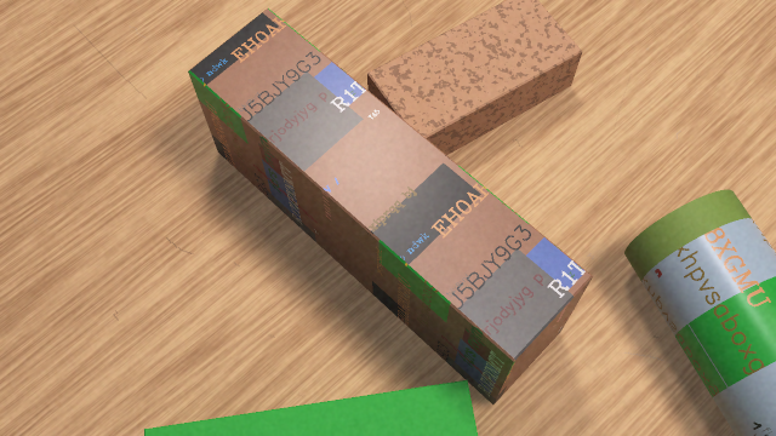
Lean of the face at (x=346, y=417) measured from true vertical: 90°
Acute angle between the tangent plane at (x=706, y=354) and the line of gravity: 18°
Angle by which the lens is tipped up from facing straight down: 25°
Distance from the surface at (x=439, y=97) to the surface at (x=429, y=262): 10.9cm
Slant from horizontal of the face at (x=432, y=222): 0°
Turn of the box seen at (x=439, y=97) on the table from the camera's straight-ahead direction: 59°
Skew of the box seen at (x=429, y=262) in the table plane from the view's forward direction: 45°
